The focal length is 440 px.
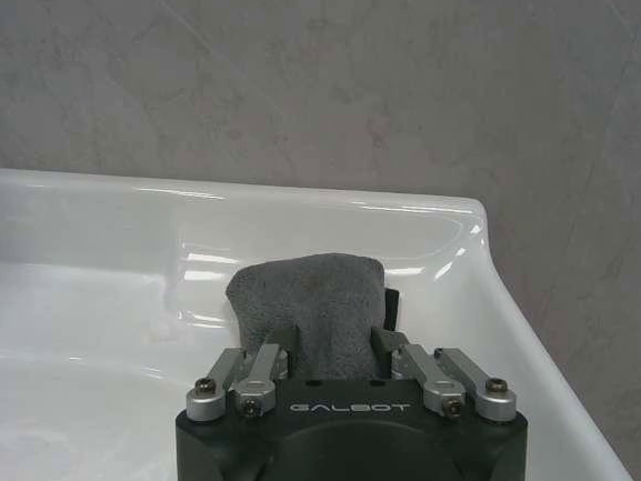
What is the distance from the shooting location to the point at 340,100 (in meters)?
0.288

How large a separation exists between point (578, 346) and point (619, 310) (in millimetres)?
45

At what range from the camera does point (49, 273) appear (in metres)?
0.308

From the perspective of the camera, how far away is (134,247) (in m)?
0.308

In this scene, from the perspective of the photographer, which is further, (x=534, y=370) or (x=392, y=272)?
(x=392, y=272)

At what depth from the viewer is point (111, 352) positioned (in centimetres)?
25.6

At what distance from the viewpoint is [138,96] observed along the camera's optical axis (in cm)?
28.6

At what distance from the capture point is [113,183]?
0.983ft

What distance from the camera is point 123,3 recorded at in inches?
10.31

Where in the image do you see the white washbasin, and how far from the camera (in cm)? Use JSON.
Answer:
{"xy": [97, 190], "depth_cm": 29.8}

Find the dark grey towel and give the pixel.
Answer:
(319, 307)

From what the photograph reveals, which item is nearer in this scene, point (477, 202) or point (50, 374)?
point (50, 374)

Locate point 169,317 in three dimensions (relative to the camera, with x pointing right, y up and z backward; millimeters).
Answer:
(-100, -51, -282)

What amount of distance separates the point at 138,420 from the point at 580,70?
34.0 centimetres

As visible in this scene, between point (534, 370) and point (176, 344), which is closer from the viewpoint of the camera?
point (534, 370)

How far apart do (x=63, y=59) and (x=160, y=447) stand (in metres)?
0.247

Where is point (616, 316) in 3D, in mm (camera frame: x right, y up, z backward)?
(248, -64, -363)

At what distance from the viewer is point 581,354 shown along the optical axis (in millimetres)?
381

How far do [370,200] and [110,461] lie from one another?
0.708 feet
